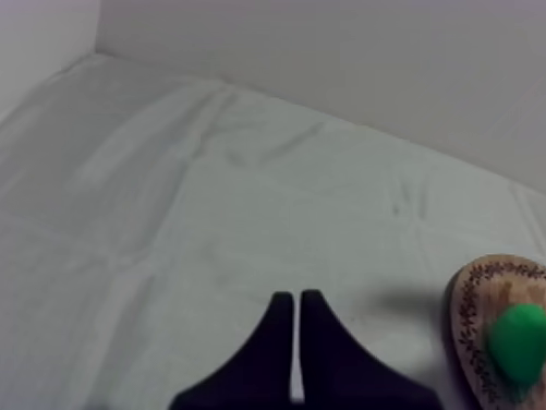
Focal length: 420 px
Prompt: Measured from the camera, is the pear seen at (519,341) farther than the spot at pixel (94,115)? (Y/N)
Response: N

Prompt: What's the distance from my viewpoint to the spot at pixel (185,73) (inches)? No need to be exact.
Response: 26

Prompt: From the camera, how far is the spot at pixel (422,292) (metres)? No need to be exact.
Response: 0.41

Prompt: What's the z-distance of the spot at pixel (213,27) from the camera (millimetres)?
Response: 629

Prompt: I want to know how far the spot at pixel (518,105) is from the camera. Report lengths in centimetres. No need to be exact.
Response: 63

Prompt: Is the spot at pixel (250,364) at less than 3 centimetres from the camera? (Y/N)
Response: N

